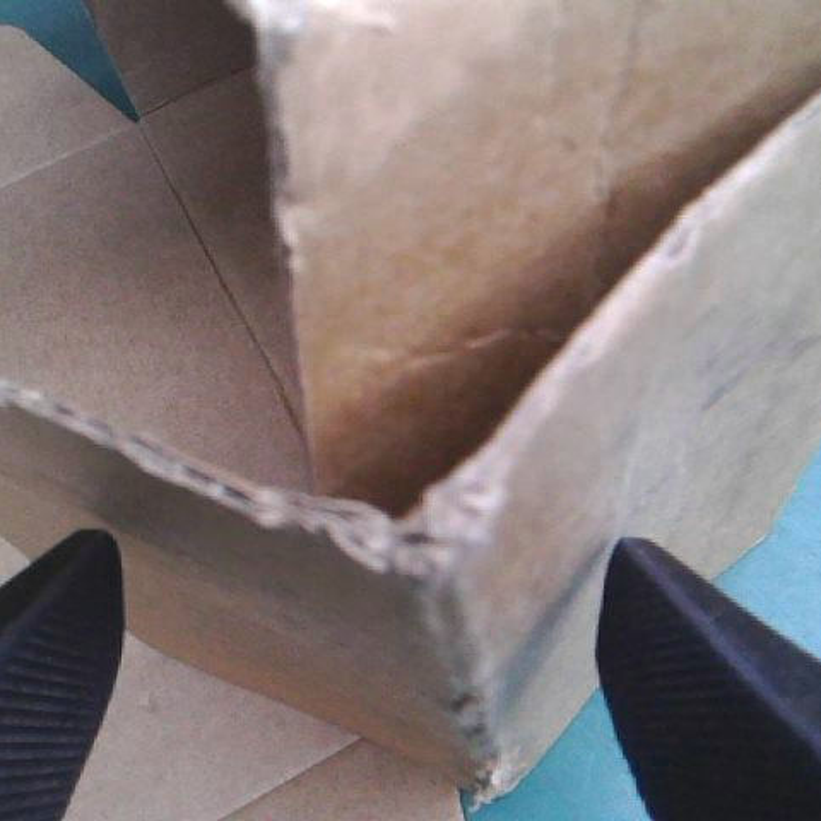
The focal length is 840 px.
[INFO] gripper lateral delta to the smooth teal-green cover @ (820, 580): right 123 millimetres
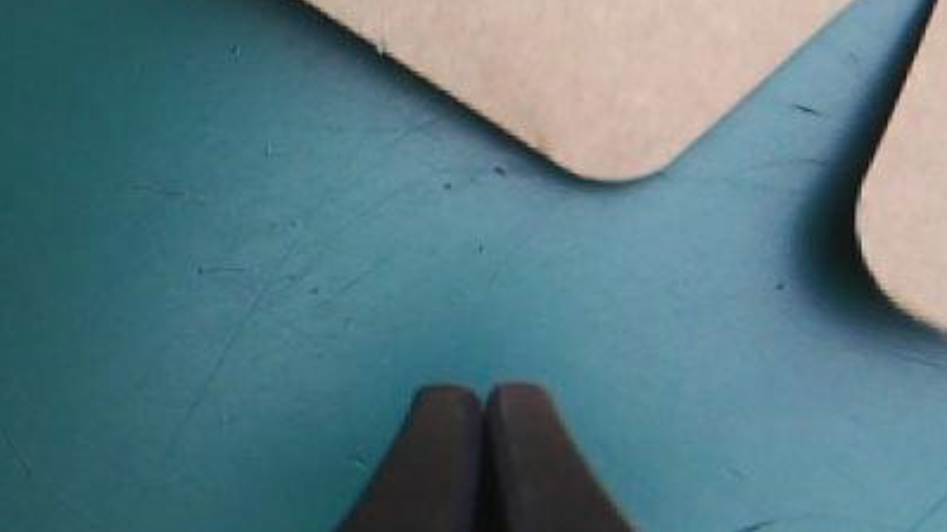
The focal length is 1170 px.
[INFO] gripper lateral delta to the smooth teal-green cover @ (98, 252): left 80 millimetres
